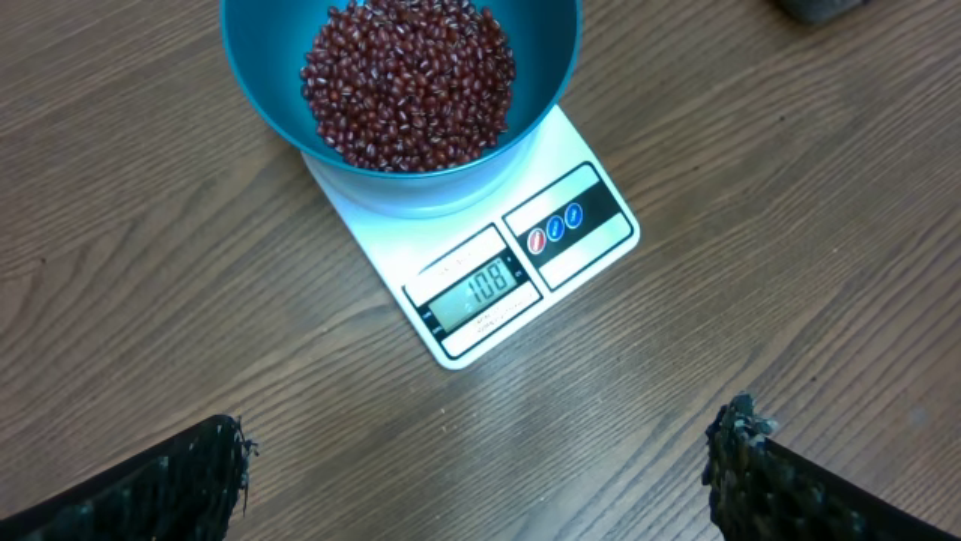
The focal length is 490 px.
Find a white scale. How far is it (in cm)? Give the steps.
Location: (485, 242)
Endpoints: (376, 267), (577, 134)
Apparent size = √((577 - 376)² + (267 - 134)²) = 241 px
Physical size ≈ 15.0 cm
Depth = focal length · physical size / apparent size = 490 · 15.0 / 241 = 30.5 cm
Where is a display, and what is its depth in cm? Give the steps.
Location: (488, 284)
Endpoints: (438, 318), (508, 270)
Apparent size = √((508 - 438)² + (318 - 270)²) = 85 px
Physical size ≈ 5.1 cm
Depth = focal length · physical size / apparent size = 490 · 5.1 / 85 = 29.4 cm
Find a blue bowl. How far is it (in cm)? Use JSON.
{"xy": [272, 27], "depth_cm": 25.1}
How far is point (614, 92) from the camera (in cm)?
33.8
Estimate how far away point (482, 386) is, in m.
0.30
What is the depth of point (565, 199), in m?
0.30
